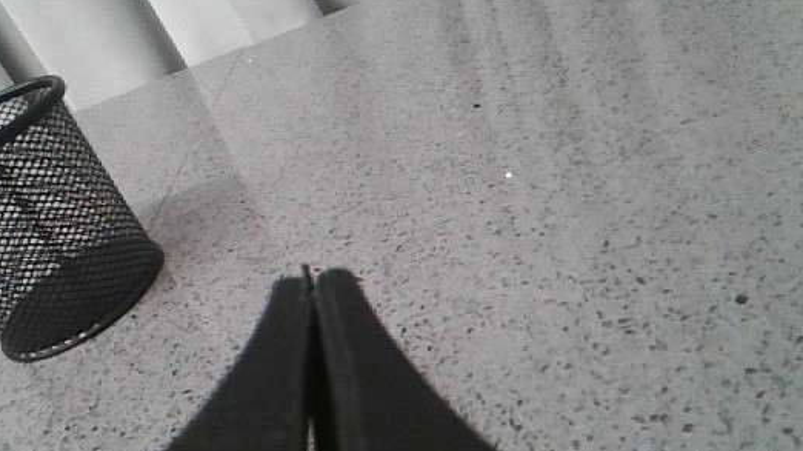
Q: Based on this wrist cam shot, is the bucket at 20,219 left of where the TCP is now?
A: Yes
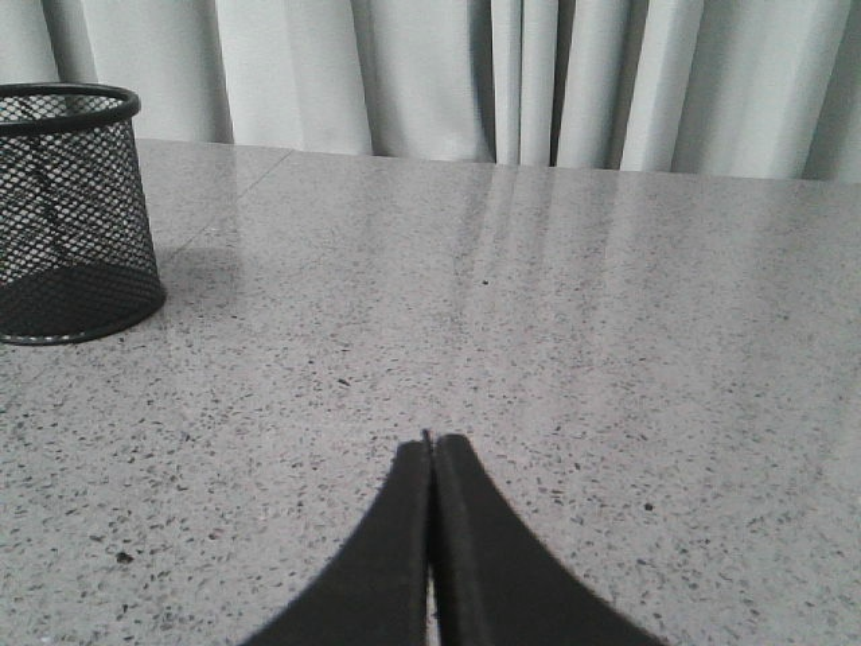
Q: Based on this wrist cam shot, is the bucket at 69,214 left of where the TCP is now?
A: Yes
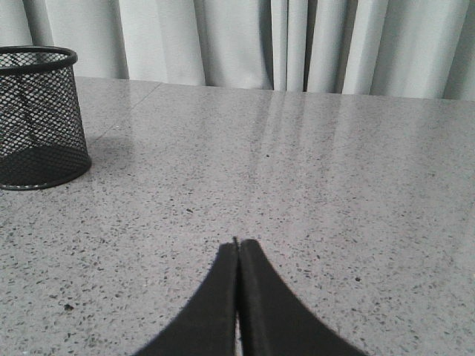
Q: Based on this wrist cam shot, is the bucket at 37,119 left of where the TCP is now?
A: Yes
